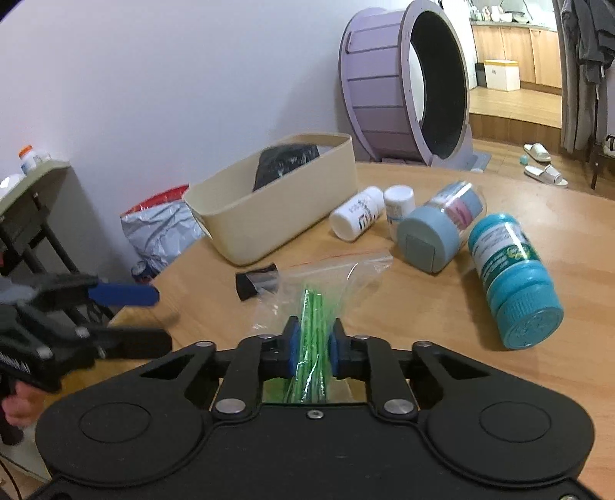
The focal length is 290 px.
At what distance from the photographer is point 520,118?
136.4 cm

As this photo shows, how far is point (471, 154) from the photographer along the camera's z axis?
55.16 inches

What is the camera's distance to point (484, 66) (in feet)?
6.789

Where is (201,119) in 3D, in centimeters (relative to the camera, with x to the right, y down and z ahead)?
(-34.6, -41.7, 76.4)

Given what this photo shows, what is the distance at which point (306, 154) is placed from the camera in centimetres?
32.5

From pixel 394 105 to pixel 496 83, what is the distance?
7.415ft

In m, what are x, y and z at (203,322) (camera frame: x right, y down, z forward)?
(-0.101, 0.062, 0.244)

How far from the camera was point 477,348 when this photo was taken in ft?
0.509

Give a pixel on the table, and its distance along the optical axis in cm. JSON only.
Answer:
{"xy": [423, 315], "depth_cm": 18.8}

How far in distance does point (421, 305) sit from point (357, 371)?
0.117 m

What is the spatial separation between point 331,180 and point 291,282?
132 millimetres

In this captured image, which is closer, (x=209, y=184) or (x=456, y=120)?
(x=209, y=184)

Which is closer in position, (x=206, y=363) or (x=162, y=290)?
(x=206, y=363)

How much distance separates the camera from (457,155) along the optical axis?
1.265 metres

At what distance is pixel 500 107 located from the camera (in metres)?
1.611

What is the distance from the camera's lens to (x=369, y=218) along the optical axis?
0.271 meters

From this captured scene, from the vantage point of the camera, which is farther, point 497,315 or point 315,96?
point 315,96

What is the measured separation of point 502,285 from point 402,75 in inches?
35.39
